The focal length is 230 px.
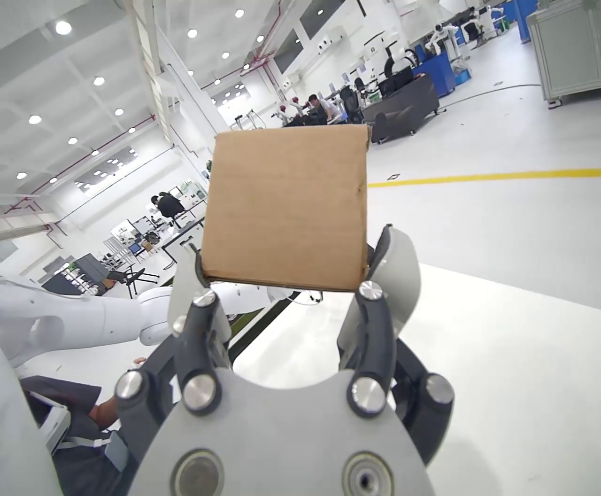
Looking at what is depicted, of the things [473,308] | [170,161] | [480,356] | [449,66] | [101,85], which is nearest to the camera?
[480,356]

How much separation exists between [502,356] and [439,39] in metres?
4.889

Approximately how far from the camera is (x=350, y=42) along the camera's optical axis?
4.949 m

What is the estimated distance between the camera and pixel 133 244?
530.1 centimetres

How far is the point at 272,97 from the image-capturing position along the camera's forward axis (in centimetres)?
611.3

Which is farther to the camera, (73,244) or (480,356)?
(73,244)

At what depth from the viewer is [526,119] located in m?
1.798

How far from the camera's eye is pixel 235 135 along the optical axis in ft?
0.368

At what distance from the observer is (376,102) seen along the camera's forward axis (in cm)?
306.3

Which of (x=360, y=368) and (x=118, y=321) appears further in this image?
(x=118, y=321)

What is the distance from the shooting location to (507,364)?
13.36 inches

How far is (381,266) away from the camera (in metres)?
0.086

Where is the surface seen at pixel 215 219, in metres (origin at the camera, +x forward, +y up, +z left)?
(0.105, 0.008, 0.037)

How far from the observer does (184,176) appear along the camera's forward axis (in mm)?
6311

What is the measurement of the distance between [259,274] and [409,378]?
0.221 ft

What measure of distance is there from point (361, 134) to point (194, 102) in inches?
248.56

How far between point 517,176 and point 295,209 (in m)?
2.056

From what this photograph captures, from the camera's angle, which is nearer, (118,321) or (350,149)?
(350,149)

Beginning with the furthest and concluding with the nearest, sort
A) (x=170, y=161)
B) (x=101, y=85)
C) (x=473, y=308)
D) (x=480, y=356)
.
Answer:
(x=170, y=161) → (x=101, y=85) → (x=473, y=308) → (x=480, y=356)

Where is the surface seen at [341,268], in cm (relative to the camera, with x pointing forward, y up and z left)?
(9.3, -1.4, -1.9)

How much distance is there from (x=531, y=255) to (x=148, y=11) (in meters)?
6.216

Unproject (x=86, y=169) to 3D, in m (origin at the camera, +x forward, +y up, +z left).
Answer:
(5.580, 1.740, 5.467)

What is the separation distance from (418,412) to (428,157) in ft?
8.943
